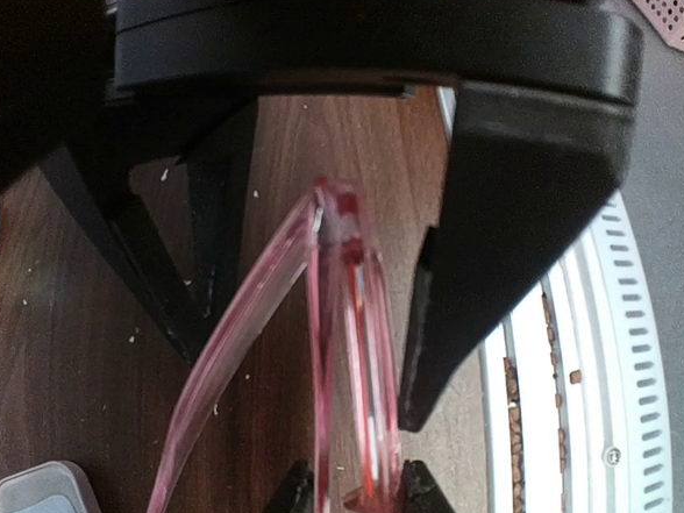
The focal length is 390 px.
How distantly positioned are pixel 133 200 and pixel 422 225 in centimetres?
16.9

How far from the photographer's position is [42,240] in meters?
0.210

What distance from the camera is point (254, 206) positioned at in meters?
0.221

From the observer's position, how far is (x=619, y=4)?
1.174 feet

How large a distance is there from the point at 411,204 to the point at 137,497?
221 millimetres

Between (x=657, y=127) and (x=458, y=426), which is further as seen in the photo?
(x=657, y=127)

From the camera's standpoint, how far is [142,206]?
79 millimetres

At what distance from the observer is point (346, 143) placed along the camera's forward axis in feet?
0.787

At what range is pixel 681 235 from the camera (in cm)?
22.1

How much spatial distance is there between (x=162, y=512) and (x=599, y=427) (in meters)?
0.237

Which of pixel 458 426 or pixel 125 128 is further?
pixel 458 426

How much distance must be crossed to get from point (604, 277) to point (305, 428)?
197 millimetres

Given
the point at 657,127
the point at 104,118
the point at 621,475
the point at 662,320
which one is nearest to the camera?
the point at 104,118

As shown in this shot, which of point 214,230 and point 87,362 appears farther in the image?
point 87,362

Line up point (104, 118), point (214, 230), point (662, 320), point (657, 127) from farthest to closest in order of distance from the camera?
point (657, 127) > point (662, 320) > point (214, 230) > point (104, 118)

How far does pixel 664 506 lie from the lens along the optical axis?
0.147 metres

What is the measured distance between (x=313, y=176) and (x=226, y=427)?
5.81 inches

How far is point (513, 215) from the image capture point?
0.042 metres

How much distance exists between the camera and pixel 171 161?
234mm

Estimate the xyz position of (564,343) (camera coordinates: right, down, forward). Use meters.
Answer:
(0.125, 0.048, 0.192)

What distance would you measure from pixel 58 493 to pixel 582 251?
339 mm

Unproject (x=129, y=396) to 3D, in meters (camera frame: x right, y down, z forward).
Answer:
(-0.112, 0.072, 0.177)

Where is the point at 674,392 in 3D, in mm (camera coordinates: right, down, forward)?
(211, 84, 175)
